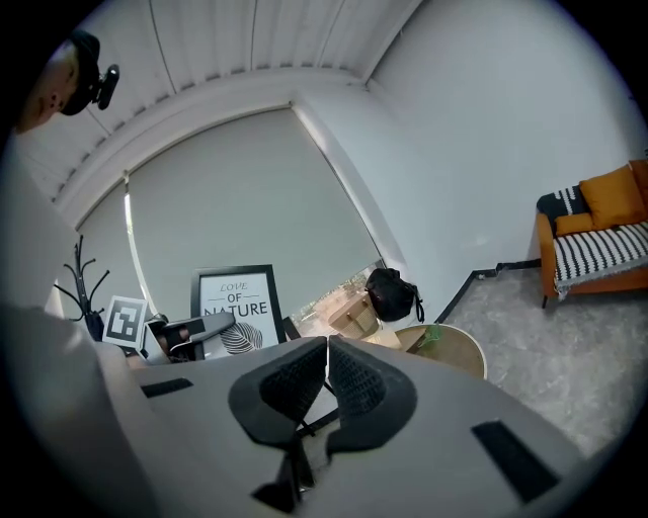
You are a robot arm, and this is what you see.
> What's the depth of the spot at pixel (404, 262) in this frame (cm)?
Somewhere near 110.1 cm.
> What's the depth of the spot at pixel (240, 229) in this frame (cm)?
Somewhere near 100.2 cm.
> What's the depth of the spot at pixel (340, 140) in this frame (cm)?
Somewhere near 108.2 cm.
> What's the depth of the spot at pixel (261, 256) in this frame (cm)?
Somewhere near 102.0 cm.
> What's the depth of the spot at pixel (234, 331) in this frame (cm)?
Somewhere near 21.0 cm.
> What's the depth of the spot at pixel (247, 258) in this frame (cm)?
Somewhere near 99.2 cm.
